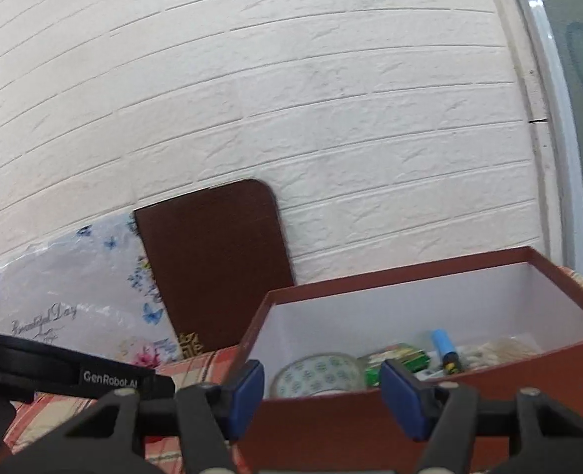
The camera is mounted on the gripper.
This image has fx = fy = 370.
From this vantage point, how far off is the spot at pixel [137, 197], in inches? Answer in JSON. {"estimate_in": 20.3}
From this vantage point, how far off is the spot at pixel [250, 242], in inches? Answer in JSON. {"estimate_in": 20.3}
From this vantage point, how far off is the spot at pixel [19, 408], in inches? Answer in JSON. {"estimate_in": 17.9}
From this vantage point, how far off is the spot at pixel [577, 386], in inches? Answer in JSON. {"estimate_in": 6.5}
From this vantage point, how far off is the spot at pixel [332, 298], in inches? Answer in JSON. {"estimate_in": 14.2}
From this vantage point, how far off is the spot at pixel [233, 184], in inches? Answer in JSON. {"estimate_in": 20.0}
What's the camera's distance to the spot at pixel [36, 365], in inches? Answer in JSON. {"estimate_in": 4.3}
